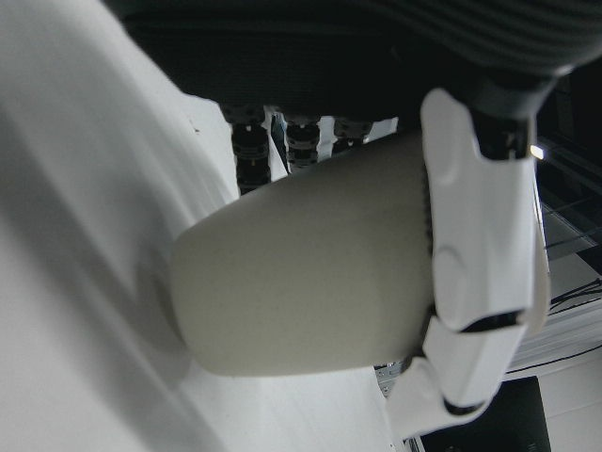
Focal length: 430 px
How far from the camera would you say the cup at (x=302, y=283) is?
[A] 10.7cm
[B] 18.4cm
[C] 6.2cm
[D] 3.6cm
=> [A]
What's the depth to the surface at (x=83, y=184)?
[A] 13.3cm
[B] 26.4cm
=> [A]
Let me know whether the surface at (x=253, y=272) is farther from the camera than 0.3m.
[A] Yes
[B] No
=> [B]
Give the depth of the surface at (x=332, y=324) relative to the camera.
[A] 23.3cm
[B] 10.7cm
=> [B]
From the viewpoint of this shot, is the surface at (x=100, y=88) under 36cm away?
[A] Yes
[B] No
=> [A]
